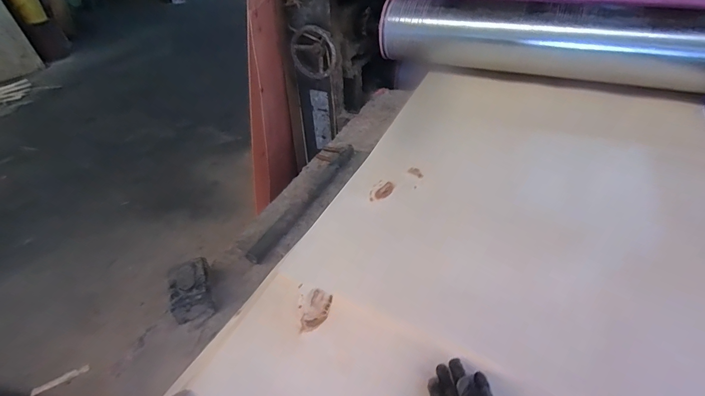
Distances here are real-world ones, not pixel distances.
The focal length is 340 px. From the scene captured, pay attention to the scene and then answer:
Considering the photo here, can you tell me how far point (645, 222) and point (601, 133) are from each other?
33.0 cm

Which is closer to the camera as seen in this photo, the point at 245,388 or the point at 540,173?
the point at 245,388

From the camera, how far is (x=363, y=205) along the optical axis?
32.44 inches

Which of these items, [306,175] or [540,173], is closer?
[306,175]

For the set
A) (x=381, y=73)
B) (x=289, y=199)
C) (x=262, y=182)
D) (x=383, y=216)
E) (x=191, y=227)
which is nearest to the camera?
(x=383, y=216)

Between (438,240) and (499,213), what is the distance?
17.6cm

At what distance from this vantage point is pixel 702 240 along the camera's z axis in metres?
0.771

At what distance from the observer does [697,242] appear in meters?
0.776

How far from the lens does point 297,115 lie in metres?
1.365

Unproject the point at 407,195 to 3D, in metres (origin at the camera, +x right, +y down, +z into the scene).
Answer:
(0.134, -0.005, 0.838)

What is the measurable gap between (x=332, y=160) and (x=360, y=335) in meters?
0.586

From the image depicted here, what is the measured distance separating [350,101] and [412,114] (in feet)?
0.955

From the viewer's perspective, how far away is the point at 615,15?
972 millimetres

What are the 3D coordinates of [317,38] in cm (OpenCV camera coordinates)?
(-11.0, -51.1, 109.0)

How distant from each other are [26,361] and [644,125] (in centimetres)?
254.8

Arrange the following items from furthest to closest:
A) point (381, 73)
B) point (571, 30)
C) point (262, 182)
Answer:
point (381, 73) → point (262, 182) → point (571, 30)

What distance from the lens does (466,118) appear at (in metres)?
1.275

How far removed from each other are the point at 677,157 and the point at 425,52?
82.5 centimetres

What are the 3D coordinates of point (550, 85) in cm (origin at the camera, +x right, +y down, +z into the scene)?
(69.8, -39.6, 120.4)

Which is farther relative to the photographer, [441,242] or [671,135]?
[671,135]

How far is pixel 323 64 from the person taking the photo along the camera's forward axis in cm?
113.4

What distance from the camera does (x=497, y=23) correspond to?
109.6 centimetres

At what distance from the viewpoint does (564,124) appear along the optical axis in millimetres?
1138
